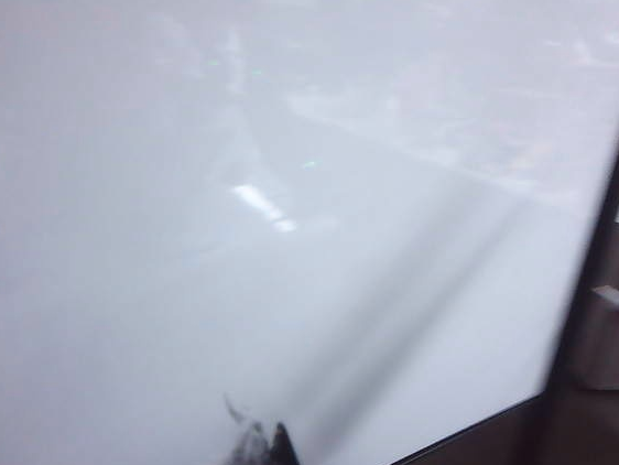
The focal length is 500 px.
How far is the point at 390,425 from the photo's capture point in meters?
0.603

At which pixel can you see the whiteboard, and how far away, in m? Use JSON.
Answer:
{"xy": [228, 252], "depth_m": 0.398}

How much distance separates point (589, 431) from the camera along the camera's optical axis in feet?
5.104

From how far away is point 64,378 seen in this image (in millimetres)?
371

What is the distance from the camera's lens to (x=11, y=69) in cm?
28.5

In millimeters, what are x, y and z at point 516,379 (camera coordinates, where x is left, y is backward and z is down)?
(-296, -713, 211)

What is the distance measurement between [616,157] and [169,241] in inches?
21.47

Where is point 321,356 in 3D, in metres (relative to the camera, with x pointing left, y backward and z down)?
(-0.012, -0.496, 0.124)

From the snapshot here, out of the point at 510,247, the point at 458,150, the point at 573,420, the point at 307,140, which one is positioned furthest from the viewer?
the point at 573,420

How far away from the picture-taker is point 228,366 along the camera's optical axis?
17.43 inches

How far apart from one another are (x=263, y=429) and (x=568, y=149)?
44.8 centimetres

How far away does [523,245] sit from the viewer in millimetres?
592

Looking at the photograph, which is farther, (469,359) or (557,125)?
(469,359)

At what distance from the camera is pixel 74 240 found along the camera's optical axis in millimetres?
337

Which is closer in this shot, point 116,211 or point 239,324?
point 116,211

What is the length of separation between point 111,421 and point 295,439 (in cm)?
19.9

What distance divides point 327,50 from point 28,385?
0.326 meters

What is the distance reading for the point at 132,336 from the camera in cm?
38.5
